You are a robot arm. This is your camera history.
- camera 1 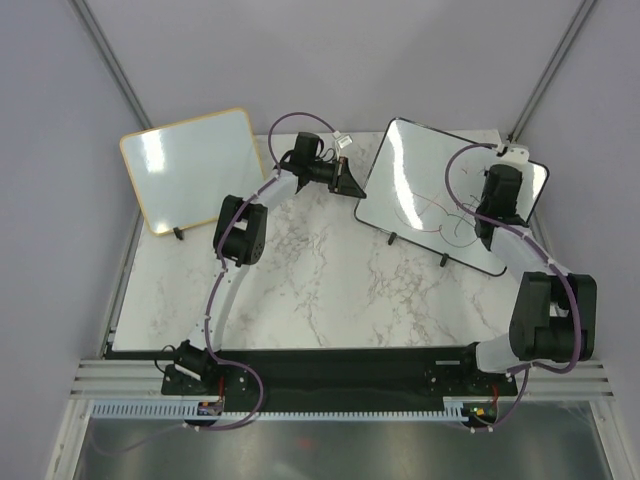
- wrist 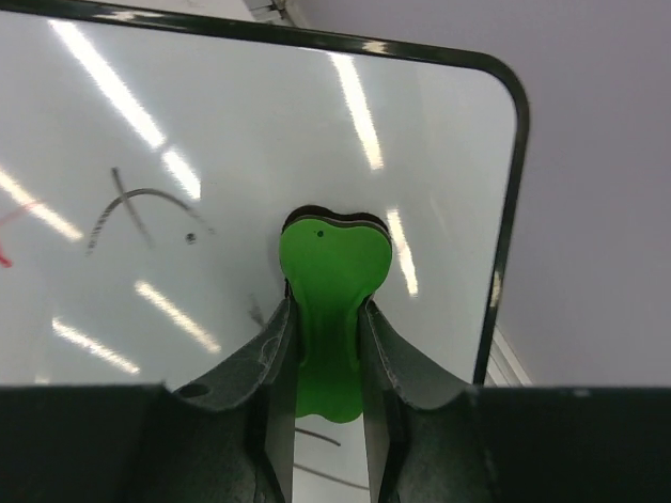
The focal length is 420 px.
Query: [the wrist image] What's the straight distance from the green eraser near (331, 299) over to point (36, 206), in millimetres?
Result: 97 millimetres
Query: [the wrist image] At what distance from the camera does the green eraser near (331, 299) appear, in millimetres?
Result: 136 millimetres
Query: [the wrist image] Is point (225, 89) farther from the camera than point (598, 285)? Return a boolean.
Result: false
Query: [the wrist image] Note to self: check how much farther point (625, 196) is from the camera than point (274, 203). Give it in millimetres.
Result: 93 millimetres
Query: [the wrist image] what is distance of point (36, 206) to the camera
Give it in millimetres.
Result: 129 millimetres
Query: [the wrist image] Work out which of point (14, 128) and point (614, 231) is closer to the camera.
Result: point (14, 128)
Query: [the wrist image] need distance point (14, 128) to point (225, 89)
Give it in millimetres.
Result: 63 millimetres
